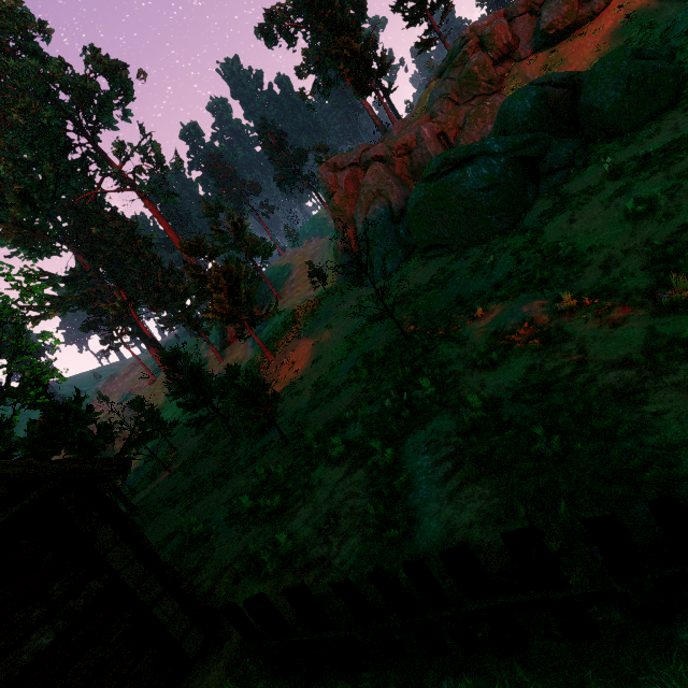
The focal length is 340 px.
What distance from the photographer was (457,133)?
27641 mm

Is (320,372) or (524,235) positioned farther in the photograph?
(320,372)

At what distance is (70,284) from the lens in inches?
2249

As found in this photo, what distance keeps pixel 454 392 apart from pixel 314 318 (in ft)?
70.8

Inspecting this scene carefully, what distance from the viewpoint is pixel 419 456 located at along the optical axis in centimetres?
705

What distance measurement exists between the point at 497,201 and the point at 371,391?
12.0 metres

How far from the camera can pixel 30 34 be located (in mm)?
46094

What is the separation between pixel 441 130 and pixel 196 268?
22.4 meters

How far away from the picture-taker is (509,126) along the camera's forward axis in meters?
20.2

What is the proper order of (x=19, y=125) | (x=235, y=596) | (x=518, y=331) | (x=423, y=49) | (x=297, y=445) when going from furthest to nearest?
(x=19, y=125), (x=423, y=49), (x=297, y=445), (x=518, y=331), (x=235, y=596)

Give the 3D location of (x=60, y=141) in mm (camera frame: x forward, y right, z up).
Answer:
(47375, -39010, 27907)

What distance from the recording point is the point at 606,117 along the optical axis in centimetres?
1678

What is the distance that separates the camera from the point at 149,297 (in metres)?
48.9

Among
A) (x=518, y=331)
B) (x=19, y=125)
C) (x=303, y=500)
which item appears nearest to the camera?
(x=303, y=500)

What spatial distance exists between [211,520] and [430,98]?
36.4 metres

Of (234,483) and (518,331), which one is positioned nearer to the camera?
(518,331)

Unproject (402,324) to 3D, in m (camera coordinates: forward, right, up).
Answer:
(16.38, 2.79, 0.95)

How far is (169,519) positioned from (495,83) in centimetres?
3458

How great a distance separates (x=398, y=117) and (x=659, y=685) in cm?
6019

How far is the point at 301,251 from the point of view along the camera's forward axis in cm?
6275

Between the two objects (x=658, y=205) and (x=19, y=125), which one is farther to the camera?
(x=19, y=125)

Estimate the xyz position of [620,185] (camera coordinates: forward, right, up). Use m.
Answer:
(12.15, 9.78, 5.60)

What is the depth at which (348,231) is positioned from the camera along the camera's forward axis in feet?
103
